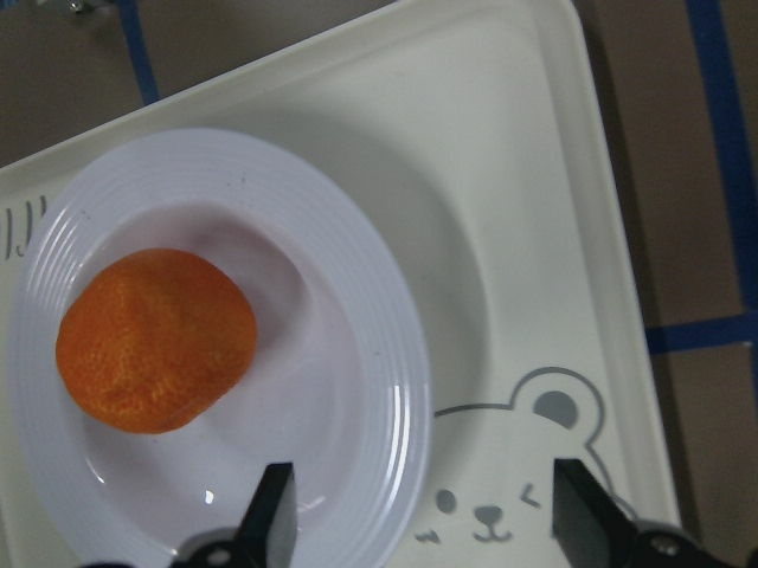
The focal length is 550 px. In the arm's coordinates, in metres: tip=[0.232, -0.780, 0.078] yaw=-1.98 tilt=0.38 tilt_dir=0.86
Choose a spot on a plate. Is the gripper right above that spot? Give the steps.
Plate: pixel (333, 399)
Where the gripper would land: (471, 423)
Error right in the picture ~ -0.061 m
Error up in the picture ~ 0.006 m
Picture right, in the arm's axes = (cos(yaw), sin(yaw)) = (cos(-1.98), sin(-1.98)) = (-0.398, -0.917)
Picture up, in the arm's axes = (-sin(yaw), cos(yaw)) = (0.917, -0.398)
Move = error right * picture right + error up * picture up = -0.061 * (-0.398, -0.917) + 0.006 * (0.917, -0.398) = (0.030, 0.054) m
Target = tip + move = (0.232, -0.780) + (0.030, 0.054) = (0.262, -0.726) m
Distance to move = sqrt(0.030**2 + 0.054**2) = 0.062 m
Lined up (within 0.02 m)? 0.062 >= 0.02, so no
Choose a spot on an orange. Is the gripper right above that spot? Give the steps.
Orange: pixel (156, 337)
Where the gripper would land: (471, 423)
Error right in the picture ~ -0.107 m
Error up in the picture ~ 0.039 m
Picture right, in the arm's axes = (cos(yaw), sin(yaw)) = (cos(-1.98), sin(-1.98)) = (-0.398, -0.917)
Picture up, in the arm's axes = (-sin(yaw), cos(yaw)) = (0.917, -0.398)
Move = error right * picture right + error up * picture up = -0.107 * (-0.398, -0.917) + 0.039 * (0.917, -0.398) = (0.078, 0.083) m
Target = tip + move = (0.232, -0.780) + (0.078, 0.083) = (0.310, -0.697) m
Distance to move = sqrt(0.078**2 + 0.083**2) = 0.114 m
Lined up (within 0.02 m)? 0.114 >= 0.02, so no
